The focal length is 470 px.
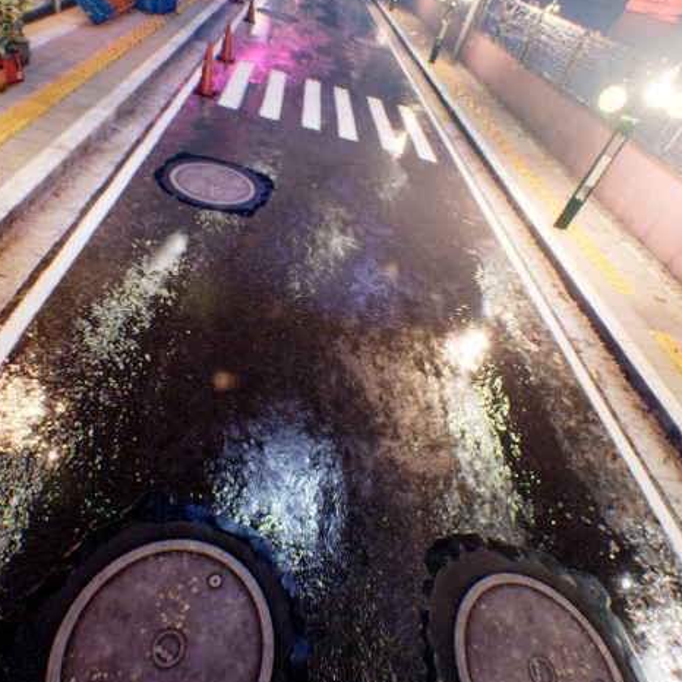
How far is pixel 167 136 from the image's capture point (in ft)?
20.8

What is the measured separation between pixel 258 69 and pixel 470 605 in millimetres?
10653

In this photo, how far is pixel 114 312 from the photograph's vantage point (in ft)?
12.3

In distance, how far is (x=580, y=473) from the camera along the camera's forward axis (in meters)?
4.01

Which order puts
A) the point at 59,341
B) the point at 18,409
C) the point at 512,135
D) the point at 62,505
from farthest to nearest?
the point at 512,135 > the point at 59,341 > the point at 18,409 > the point at 62,505

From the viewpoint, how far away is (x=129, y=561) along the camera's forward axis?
8.33 feet

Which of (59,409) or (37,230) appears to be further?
(37,230)

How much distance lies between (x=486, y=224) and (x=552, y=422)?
3825mm

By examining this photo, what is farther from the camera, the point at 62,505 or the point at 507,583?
the point at 507,583

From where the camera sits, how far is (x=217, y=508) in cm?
288

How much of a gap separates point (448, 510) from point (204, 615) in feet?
5.69

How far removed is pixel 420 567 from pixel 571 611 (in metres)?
1.01

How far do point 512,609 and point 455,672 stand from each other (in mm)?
575

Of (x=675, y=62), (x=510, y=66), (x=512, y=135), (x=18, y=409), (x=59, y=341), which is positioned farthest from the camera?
(x=675, y=62)

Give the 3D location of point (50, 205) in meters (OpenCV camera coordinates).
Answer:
(-2.90, -1.36, 4.46)

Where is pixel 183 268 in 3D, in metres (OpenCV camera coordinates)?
(-1.52, -0.71, 4.40)

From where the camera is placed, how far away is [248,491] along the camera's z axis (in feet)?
9.92

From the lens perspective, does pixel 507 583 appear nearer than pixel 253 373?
Yes

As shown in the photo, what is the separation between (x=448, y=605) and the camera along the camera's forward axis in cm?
291

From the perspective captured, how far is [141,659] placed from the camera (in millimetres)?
2269

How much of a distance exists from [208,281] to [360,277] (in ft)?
5.53

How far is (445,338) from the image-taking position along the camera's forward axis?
189 inches

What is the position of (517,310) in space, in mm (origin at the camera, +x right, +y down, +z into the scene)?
(2062, -371, 5612)
